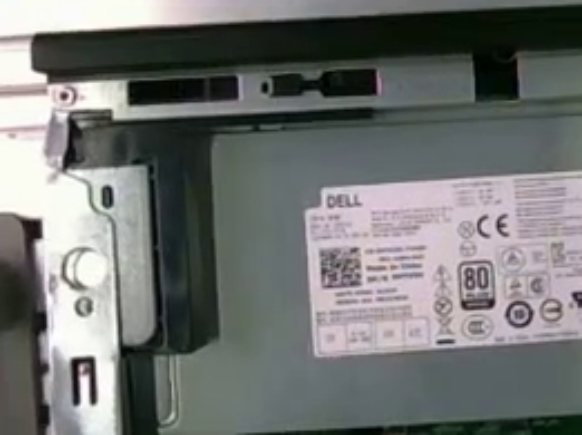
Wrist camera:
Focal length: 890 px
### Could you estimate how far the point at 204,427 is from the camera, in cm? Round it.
around 23 cm

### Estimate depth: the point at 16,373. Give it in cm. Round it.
around 39 cm

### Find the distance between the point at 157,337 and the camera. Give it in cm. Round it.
around 22 cm

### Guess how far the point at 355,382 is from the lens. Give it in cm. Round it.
around 23 cm

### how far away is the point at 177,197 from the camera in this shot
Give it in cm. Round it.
around 22 cm

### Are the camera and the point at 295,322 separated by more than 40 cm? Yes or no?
no

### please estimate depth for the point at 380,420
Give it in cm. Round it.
around 23 cm

